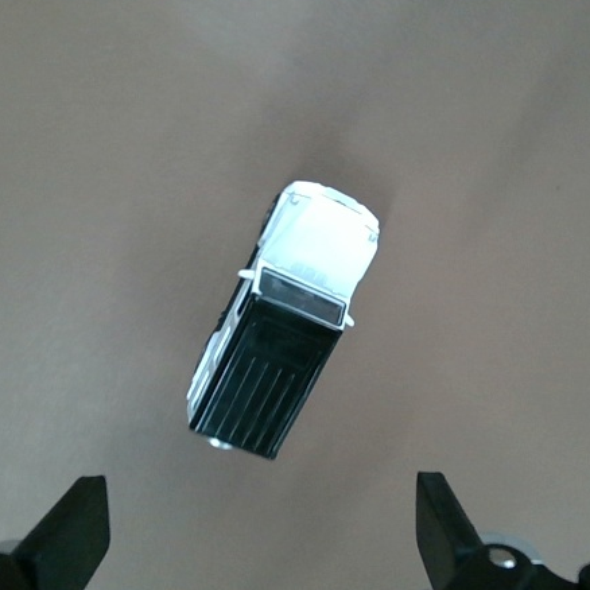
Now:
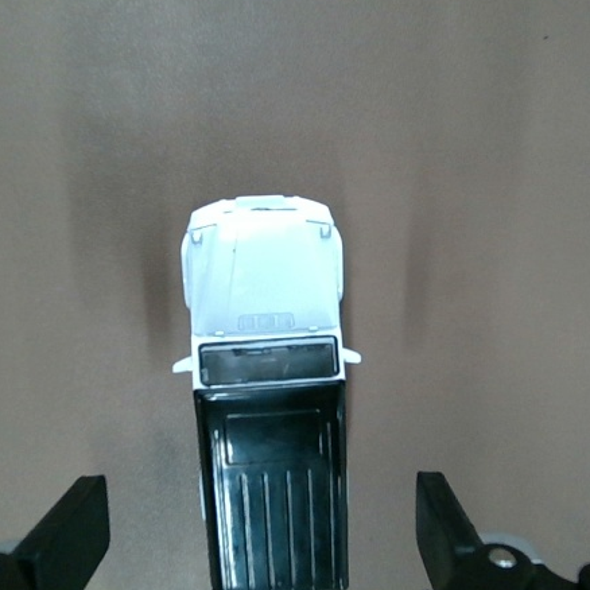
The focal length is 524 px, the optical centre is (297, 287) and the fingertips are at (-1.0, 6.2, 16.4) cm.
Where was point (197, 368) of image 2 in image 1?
[258, 280]
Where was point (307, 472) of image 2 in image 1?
[292, 375]
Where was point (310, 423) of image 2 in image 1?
[309, 346]
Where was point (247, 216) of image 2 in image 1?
[330, 202]
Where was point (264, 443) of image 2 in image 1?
[277, 344]
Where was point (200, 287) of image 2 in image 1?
[280, 231]
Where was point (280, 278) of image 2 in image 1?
[335, 252]
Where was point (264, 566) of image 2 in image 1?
[232, 421]
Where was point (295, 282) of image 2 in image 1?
[342, 259]
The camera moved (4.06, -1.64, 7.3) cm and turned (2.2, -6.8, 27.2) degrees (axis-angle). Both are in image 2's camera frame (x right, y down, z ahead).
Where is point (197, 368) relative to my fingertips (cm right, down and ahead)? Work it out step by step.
In image 1: (258, 280)
Lens distortion: small
Without the rotation = (258, 280) rotated by (-2.2, 6.8, -27.2) degrees = (324, 303)
Disparity in x = 324 - 197 = 127 px
Pixels from centre = 324 - 297 = 27 px
Depth = (focal length · move right - pixels from centre · move ahead) / disparity = (524 · 4.06 - 27 · 7.3) / 127 = (2127.44 - 197.1) / 127 = 1930.34 / 127 = 15.2 cm
Right of the camera = (x - centre x) · depth / focal length = (197 - 297) · 15.2 / 524 = -2.9 cm
Down from the camera = (y - centre y) · depth / focal length = (368 - 287) · 15.2 / 524 = 2.3 cm
Offset = (right, down, depth) - fingertips = (-2.9, 2.3, 15.2) - (-1.0, 6.2, 16.4) = (-1.9, -3.9, -1.2) cm
Is that point where the fingertips would close? no
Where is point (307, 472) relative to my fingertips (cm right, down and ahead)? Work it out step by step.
In image 1: (292, 375)
Lens distortion: small
Without the rotation = (292, 375) rotated by (-2.2, 6.8, -27.2) degrees = (399, 374)
Disparity in y = 374 - 472 = -98 px
Pixels from centre = 374 - 287 = 87 px
Depth = (focal length · move down - pixels from centre · move ahead) / disparity = (524 · (-1.64) - 87 · 7.3) / (-98) = (-859.36 - 635.1) / (-98) = -1494.46 / (-98) = 15.2 cm
Right of the camera = (x - centre x) · depth / focal length = (307 - 297) · 15.2 / 524 = 0.3 cm
Down from the camera = (y - centre y) · depth / focal length = (472 - 287) · 15.2 / 524 = 5.4 cm
Offset = (right, down, depth) - fingertips = (0.3, 5.4, 15.2) - (-1.0, 6.2, 16.4) = (1.3, -0.8, -1.2) cm
Is that point where the fingertips would close? yes
